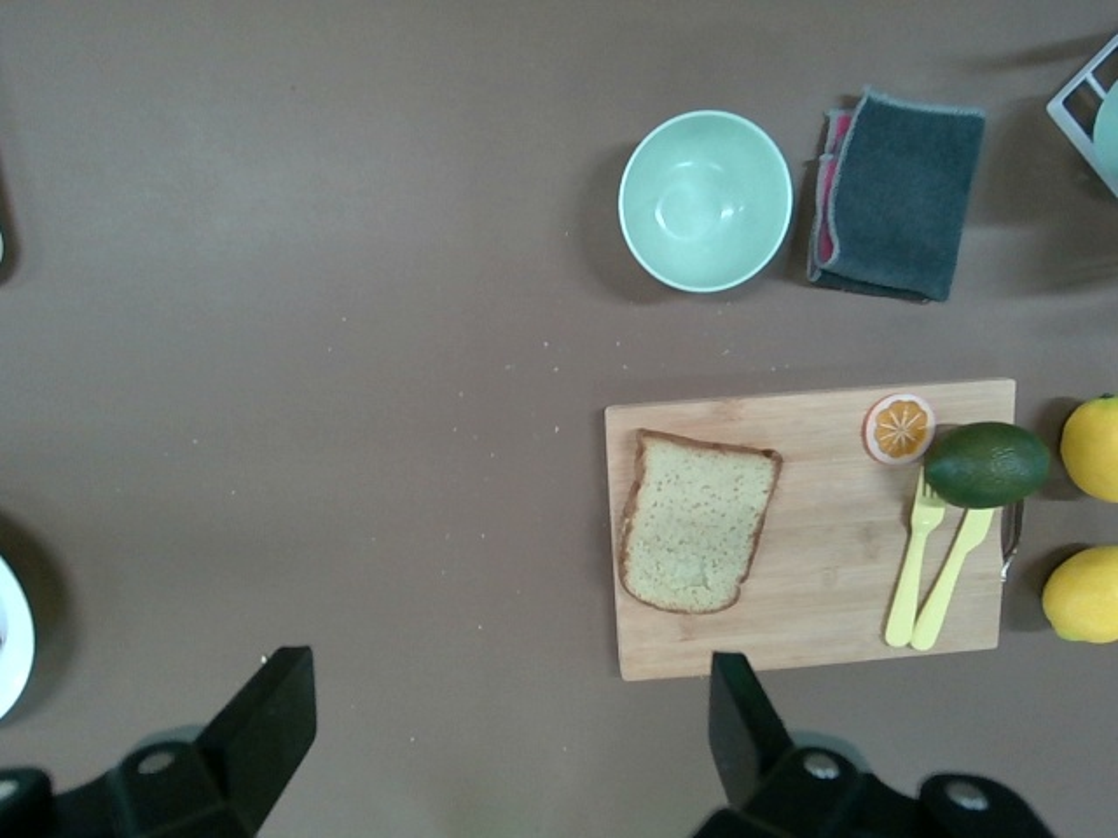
From the camera's own point of view, is the cutting board at pixel (816,592) toward its left or right?
right
Does the cutting board at pixel (816,592) fall inside the right half of the frame?
yes
